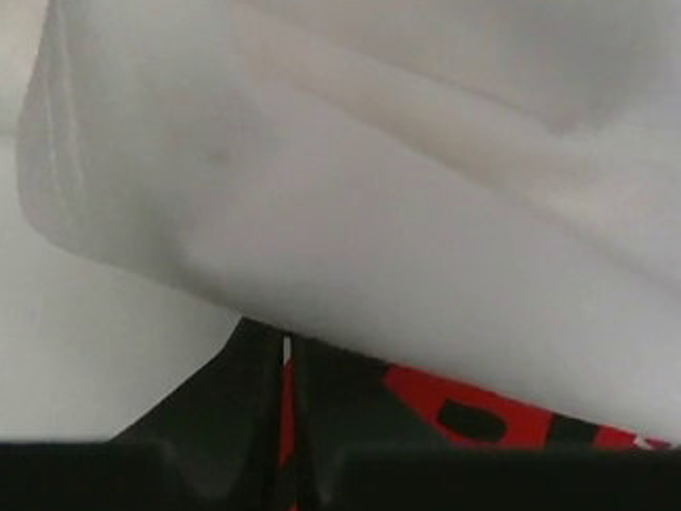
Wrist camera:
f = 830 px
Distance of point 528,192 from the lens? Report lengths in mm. 143 mm
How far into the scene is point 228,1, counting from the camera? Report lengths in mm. 143 mm
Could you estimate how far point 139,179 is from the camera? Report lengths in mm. 133 mm
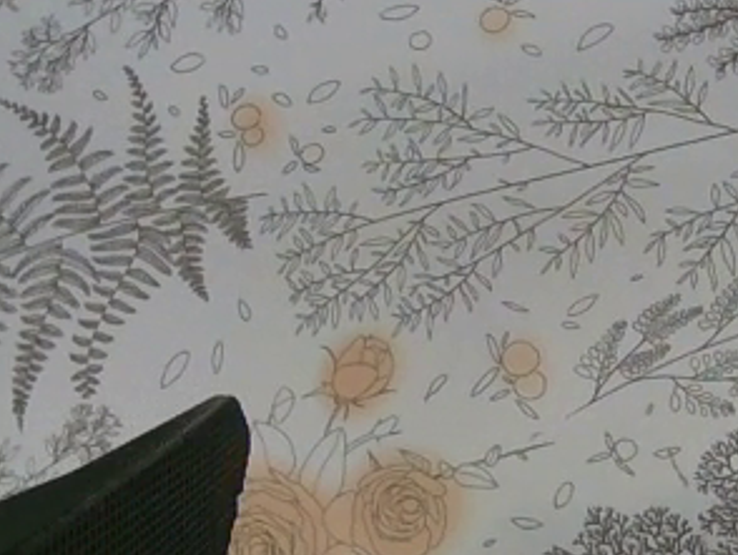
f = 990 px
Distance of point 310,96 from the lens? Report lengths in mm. 294 mm
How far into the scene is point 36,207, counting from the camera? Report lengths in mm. 317 mm
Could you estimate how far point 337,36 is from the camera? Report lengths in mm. 295 mm
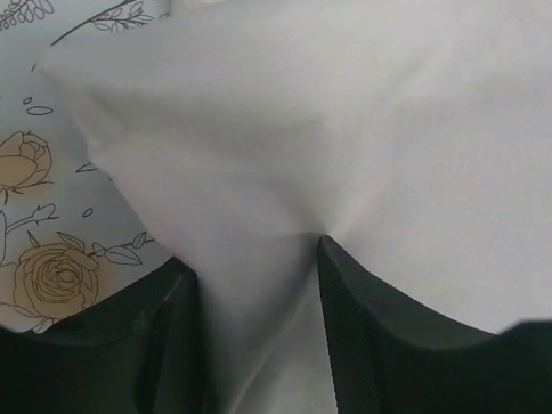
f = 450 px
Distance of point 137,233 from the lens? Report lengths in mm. 148 mm
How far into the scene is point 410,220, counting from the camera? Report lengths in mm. 153 mm
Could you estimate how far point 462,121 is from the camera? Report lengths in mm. 150 mm
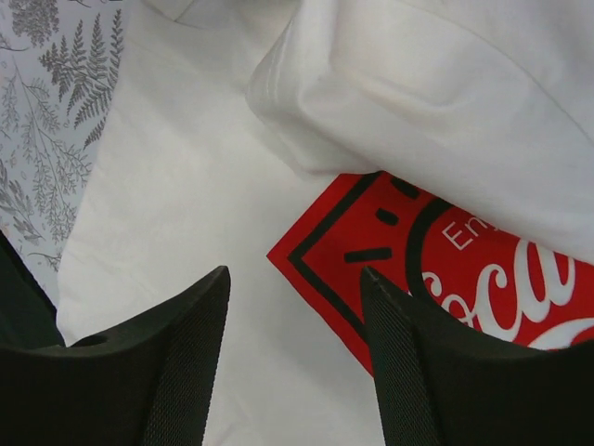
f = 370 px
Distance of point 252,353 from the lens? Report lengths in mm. 235 mm
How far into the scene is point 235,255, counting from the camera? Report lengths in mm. 232 mm
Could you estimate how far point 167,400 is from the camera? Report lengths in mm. 81 mm
